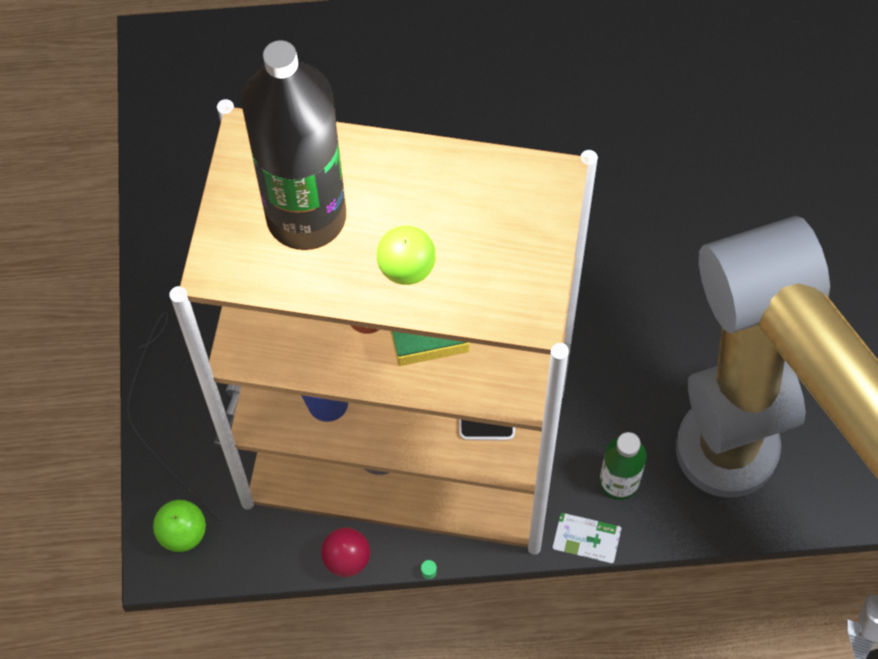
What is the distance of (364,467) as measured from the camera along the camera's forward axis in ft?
7.511

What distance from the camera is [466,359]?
2097 millimetres

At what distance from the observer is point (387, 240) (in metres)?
1.853

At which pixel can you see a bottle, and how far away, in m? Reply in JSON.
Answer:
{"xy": [622, 467], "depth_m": 2.404}

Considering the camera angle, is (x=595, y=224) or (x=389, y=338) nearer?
(x=389, y=338)

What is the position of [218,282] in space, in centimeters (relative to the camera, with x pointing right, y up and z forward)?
(-23.3, 4.9, 189.3)

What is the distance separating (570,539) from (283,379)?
1.921ft

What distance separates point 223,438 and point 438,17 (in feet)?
2.967

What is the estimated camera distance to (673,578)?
311.8 centimetres

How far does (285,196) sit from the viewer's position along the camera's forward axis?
180.1cm

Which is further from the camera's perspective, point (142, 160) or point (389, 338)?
point (142, 160)

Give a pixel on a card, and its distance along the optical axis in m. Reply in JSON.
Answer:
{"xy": [586, 538], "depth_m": 2.484}

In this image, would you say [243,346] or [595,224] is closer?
[243,346]

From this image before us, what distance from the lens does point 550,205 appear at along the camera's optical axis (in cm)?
192.7

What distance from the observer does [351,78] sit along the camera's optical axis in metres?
2.796

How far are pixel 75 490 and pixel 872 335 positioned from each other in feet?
4.707

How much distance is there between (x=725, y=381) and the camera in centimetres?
228.3

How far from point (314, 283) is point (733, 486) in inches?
33.04

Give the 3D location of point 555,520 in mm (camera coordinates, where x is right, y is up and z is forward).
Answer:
(162, -266, 2497)
